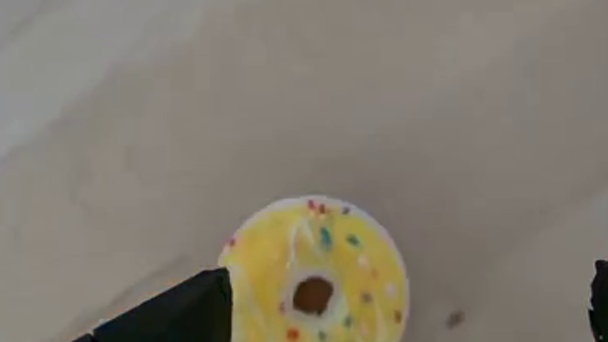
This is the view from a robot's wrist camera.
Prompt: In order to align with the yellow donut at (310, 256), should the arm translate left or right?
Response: left

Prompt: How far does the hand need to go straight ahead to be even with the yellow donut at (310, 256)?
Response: 0.031 metres

